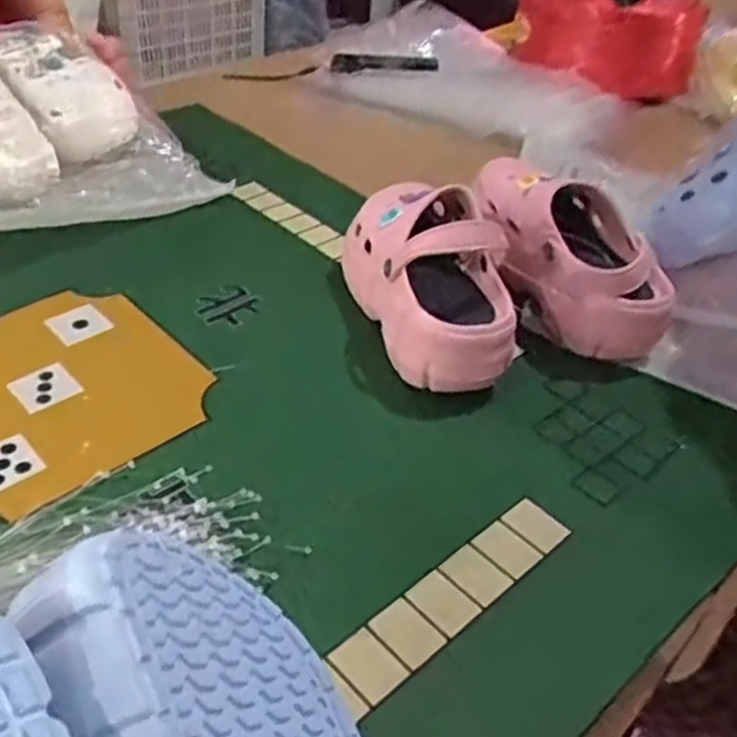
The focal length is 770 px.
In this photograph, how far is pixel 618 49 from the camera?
105.8cm

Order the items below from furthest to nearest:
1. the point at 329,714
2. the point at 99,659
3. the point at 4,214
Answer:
1. the point at 4,214
2. the point at 329,714
3. the point at 99,659

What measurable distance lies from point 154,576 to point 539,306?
50.6 cm

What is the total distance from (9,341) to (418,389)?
33.8 centimetres

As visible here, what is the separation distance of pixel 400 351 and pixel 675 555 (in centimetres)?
28.3

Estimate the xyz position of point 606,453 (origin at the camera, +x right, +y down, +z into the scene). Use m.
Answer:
(0.183, 0.065, 0.591)

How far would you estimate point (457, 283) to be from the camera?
2.048 ft

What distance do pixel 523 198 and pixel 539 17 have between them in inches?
26.92

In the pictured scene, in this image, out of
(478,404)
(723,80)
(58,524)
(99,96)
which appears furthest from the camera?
(723,80)

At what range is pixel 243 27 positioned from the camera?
2.696 meters

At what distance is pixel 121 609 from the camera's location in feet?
0.746

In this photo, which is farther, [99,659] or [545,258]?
[545,258]

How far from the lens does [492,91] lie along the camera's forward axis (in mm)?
1078

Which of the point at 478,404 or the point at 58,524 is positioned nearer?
the point at 58,524

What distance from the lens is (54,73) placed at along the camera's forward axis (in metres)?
0.830

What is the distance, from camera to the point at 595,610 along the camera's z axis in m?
0.732

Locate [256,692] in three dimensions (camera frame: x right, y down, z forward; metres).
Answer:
(-0.037, 0.108, 0.257)

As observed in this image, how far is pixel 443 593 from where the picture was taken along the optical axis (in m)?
0.486

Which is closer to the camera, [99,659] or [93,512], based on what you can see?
[99,659]

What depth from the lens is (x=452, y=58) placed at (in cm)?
111.5

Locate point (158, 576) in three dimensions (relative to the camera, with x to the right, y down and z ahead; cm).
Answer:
(-7.1, 7.0, 25.9)

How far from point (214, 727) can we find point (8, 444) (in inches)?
15.06

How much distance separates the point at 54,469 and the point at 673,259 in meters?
0.601
